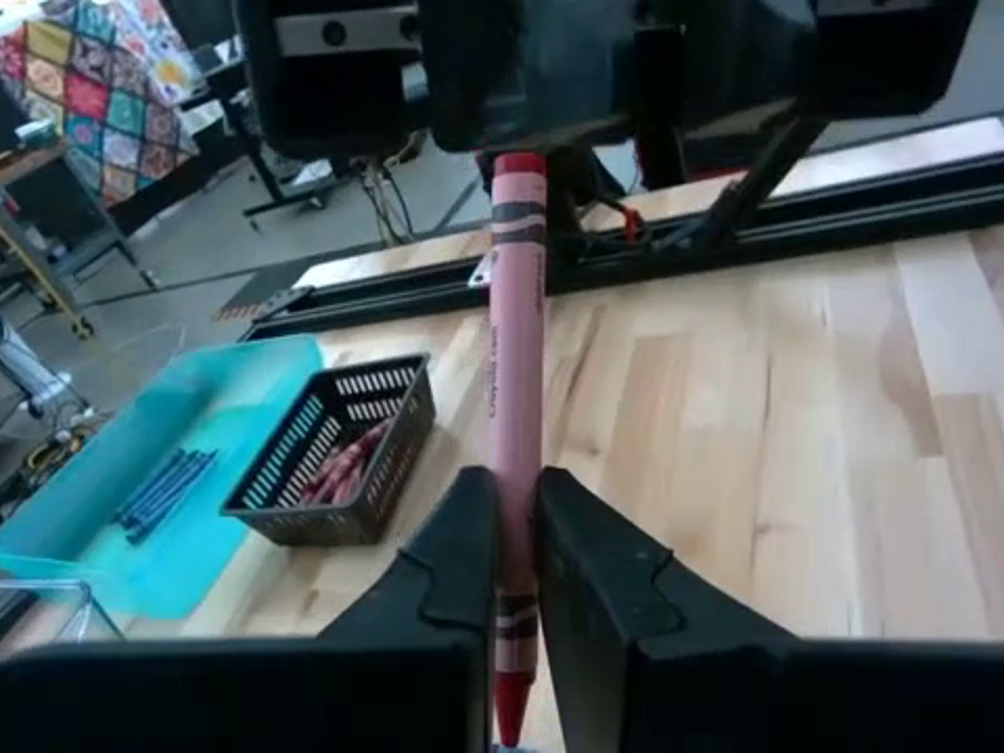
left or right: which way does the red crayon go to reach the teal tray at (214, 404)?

left

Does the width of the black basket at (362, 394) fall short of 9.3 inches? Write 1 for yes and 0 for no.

1

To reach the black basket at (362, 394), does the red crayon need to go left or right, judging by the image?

left

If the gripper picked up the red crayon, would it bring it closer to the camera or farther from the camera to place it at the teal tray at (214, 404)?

farther

